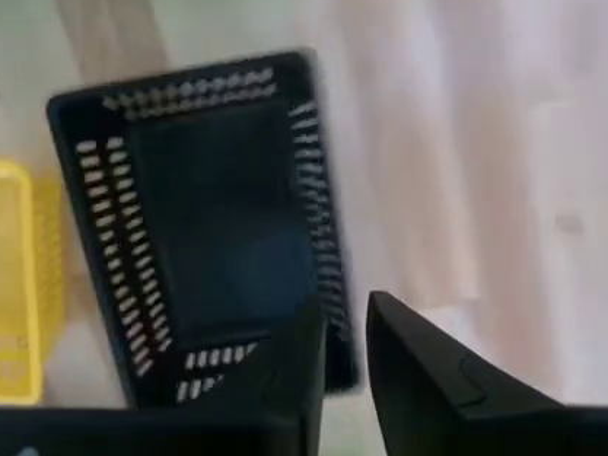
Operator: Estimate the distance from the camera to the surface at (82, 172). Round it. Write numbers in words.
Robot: twenty-one centimetres
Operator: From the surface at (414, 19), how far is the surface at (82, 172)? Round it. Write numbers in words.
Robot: eighteen centimetres
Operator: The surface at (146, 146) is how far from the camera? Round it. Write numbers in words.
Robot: twenty-five centimetres
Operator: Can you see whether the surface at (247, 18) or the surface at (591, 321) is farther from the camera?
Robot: the surface at (591, 321)
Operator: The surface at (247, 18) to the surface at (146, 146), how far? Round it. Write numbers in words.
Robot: eight centimetres
